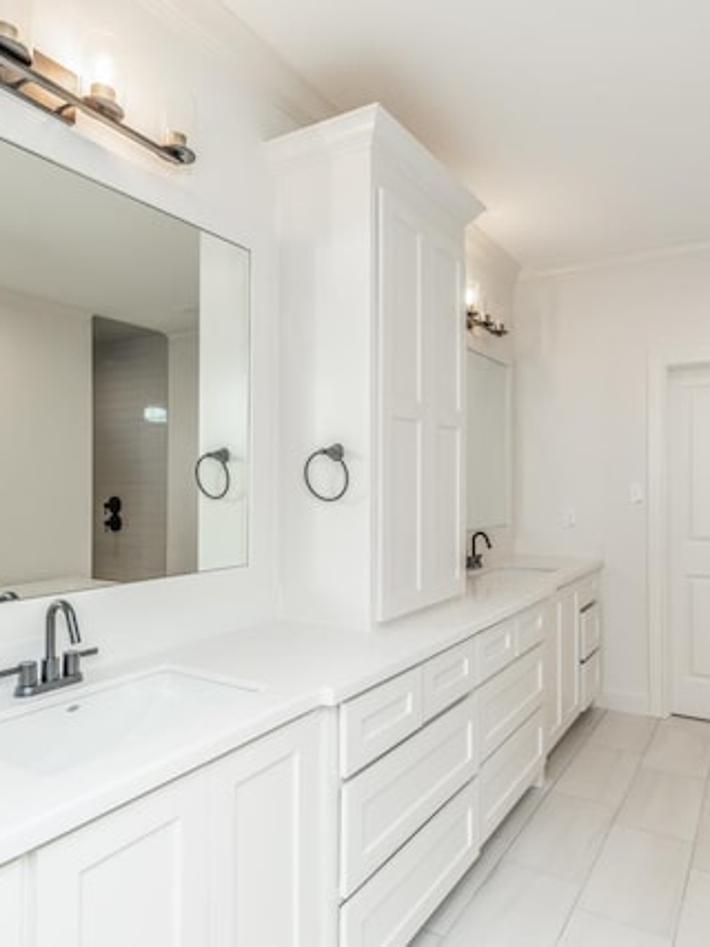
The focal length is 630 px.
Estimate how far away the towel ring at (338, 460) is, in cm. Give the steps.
Edges: (333, 443), (332, 502)
Actual span ≈ 18.9 cm
Span in the image = √((333 - 332)² + (502 - 443)²) = 59 px
Distance = focal length · actual span / span in the image = 630 · 18.9 / 59 = 201.8 cm
